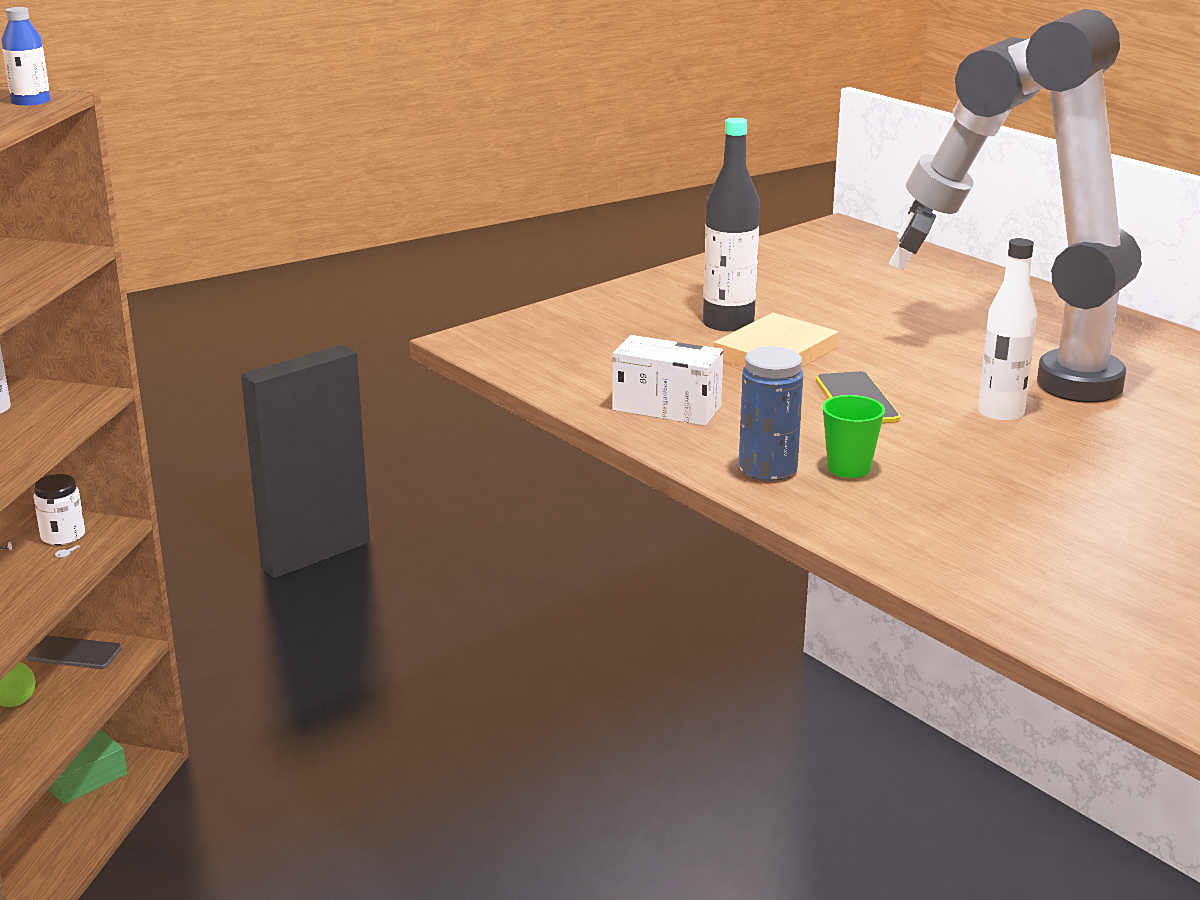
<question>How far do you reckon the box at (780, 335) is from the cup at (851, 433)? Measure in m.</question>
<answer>0.40</answer>
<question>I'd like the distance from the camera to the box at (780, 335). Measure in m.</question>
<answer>2.31</answer>
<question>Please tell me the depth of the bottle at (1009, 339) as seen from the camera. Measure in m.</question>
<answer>2.08</answer>
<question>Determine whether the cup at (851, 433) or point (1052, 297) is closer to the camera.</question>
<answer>cup at (851, 433)</answer>
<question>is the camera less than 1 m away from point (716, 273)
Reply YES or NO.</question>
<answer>NO</answer>
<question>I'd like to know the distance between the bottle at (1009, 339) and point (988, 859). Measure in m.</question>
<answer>1.07</answer>
